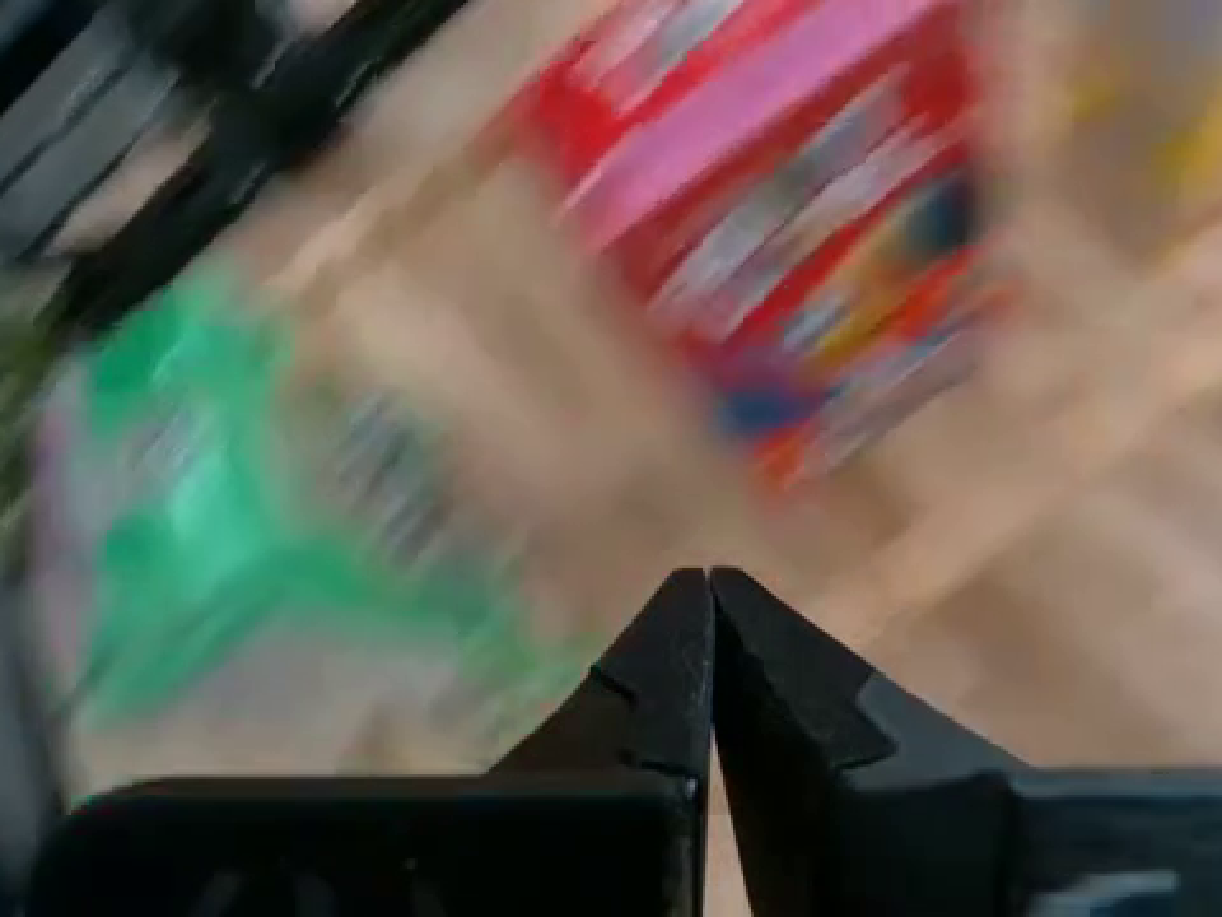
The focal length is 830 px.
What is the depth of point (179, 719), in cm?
48.8
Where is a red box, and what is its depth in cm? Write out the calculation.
Location: (749, 128)
Edges: (641, 302), (967, 57)
Span in pixels = sqrt((967 - 641)**2 + (302 - 57)**2) = 408 px
Actual span ~ 6.2 cm
Depth = focal length * actual span / span in pixels = 830 * 6.2 / 408 = 12.6 cm
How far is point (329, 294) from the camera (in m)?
0.323
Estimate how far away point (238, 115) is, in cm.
60.6
